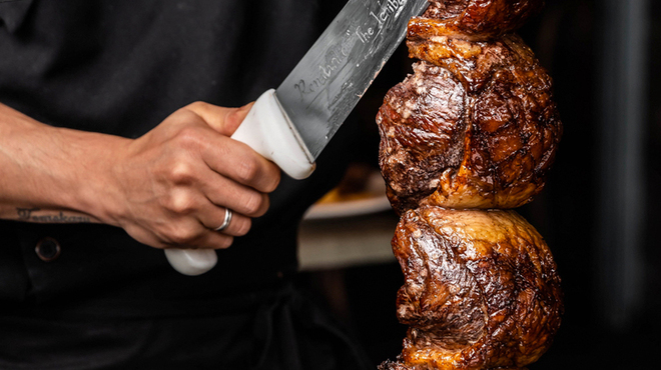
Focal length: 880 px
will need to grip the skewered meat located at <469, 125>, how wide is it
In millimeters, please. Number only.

139

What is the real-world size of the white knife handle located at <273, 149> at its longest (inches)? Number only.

5.4

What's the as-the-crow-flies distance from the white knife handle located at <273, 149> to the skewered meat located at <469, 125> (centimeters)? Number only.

14.5

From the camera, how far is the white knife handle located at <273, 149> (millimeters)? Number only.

640

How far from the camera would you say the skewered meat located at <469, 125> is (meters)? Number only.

0.586

